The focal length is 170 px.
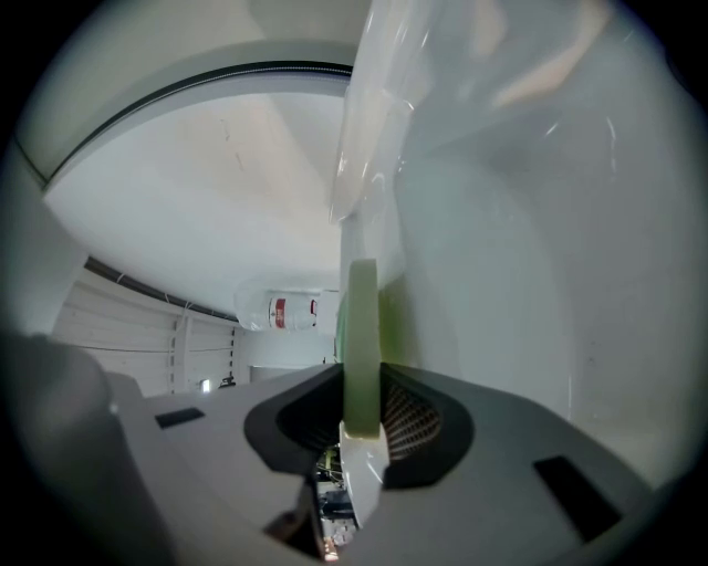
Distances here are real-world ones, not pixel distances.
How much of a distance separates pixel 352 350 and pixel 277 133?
0.33 m

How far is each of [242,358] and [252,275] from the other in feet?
11.97

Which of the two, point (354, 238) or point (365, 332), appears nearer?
point (365, 332)

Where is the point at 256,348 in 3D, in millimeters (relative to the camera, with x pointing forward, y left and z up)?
(3271, 2304, -1545)

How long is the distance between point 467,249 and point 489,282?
1.15 inches

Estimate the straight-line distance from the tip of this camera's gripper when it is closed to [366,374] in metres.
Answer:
0.02

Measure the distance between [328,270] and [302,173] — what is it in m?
0.51

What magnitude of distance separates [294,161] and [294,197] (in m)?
0.10

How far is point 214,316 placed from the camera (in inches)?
91.45

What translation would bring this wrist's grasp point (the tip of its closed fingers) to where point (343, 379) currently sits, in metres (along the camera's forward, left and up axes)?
(-0.006, 0.003, -0.012)

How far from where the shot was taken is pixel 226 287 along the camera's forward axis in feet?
3.42

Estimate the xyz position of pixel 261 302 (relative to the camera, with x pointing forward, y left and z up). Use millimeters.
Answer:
(994, 629, -143)

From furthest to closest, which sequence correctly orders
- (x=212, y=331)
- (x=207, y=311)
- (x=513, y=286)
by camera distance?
1. (x=212, y=331)
2. (x=207, y=311)
3. (x=513, y=286)

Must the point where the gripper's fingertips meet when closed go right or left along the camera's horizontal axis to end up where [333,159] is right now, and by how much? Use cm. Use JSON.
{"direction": "left", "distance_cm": 3.9}

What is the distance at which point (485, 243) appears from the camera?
0.344 feet

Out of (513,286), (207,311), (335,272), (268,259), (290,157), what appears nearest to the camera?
(513,286)

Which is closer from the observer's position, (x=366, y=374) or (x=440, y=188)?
(x=366, y=374)

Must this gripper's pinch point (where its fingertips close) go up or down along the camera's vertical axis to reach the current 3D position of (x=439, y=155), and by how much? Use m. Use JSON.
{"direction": "up", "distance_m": 0.174}

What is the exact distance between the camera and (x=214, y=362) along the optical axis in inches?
95.12

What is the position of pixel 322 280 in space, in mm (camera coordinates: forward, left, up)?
(908, 198, 1)

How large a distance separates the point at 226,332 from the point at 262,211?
384.2cm

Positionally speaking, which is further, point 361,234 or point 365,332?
point 361,234

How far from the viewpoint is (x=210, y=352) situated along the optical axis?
2.35 m

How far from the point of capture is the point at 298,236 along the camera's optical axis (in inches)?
19.92

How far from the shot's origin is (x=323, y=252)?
615 millimetres

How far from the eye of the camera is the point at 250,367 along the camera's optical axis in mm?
3235

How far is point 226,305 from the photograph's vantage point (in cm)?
179.4
